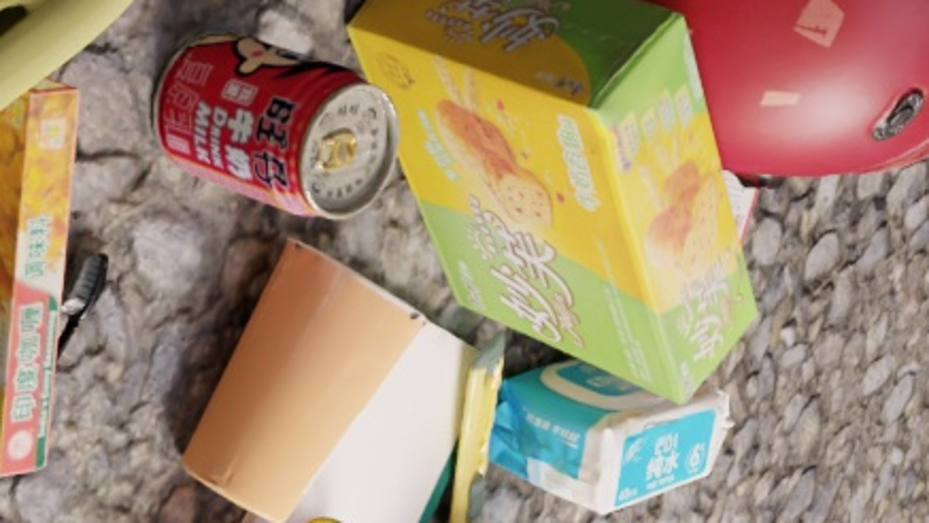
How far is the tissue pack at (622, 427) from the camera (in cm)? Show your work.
Edge pixels: (494, 415), (716, 459)
Real size ≈ 13.2 cm
Size in the image = √((716 − 494)² + (459 − 415)²) = 226 px
Focal length ≈ 1950 px
Depth = focal length × real size / size in the image = 1950 × 13.2 / 226 = 113.9 cm
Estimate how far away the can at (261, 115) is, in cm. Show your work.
Edge pixels: (156, 87), (397, 167)
Real size ≈ 11.1 cm
Size in the image = √((397 − 156)² + (167 − 87)²) = 254 px
Depth = focal length × real size / size in the image = 1950 × 11.1 / 254 = 85.2 cm
